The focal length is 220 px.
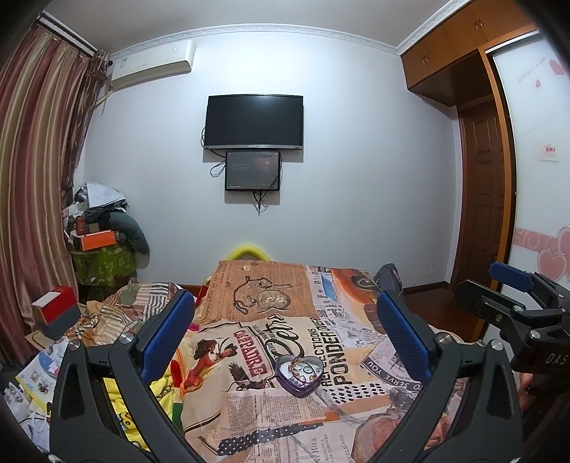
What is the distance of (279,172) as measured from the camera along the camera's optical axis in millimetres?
1538

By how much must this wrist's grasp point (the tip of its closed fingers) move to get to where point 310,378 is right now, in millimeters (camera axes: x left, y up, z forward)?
(-49, -263, 233)

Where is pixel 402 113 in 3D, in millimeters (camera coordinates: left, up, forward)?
(-1073, 1077, 1608)

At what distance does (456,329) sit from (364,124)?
1.88m

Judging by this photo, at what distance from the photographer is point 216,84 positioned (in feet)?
4.71

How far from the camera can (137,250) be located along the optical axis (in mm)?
1509

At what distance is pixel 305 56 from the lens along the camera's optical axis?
144.9cm

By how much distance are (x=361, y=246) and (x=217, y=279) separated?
1303mm

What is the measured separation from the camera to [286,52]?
142.8 centimetres

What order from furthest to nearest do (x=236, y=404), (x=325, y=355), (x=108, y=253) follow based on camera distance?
(x=108, y=253) > (x=325, y=355) > (x=236, y=404)

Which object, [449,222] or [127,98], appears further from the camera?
[449,222]

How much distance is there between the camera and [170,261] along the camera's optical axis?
5.358 feet

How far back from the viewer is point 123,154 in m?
1.44

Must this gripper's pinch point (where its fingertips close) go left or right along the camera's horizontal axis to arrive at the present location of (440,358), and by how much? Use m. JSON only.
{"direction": "right", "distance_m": 0.058}

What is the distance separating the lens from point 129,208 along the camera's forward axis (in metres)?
1.52

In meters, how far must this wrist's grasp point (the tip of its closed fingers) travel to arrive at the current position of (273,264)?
0.91

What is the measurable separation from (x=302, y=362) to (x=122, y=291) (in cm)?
109.8

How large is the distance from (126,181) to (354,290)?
1.89m

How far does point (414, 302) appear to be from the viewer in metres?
1.73

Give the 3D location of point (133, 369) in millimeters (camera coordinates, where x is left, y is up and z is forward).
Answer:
(54, -49, 51)

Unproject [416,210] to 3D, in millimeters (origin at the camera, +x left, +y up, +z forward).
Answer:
(-1219, 176, 1774)

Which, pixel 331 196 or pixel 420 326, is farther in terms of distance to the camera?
pixel 331 196

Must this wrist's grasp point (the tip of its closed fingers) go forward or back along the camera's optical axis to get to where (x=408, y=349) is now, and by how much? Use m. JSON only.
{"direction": "back", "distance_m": 0.056}

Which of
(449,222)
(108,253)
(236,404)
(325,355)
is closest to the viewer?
(236,404)

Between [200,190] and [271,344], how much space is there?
1.38 m

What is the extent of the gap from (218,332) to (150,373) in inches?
24.59
